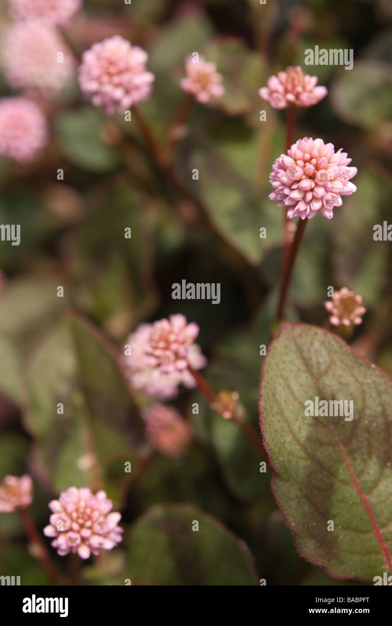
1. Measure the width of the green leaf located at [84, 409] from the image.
about 1.4 centimeters
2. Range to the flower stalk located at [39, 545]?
about 10.3 centimeters
